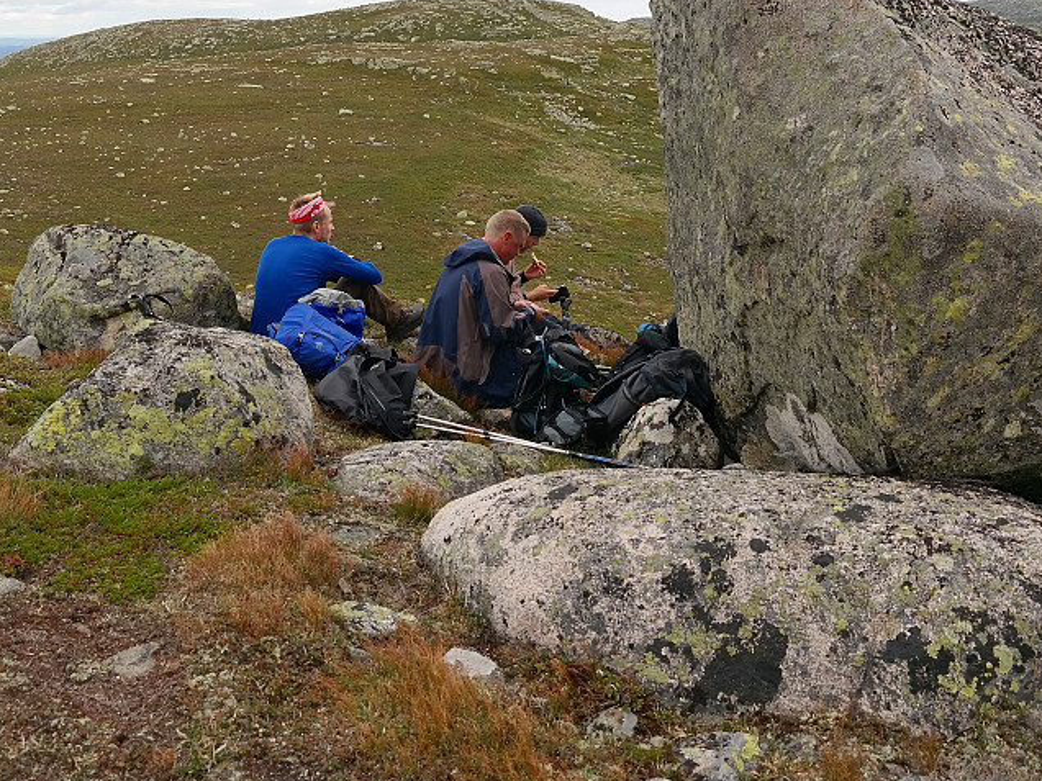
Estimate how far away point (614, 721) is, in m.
5.996
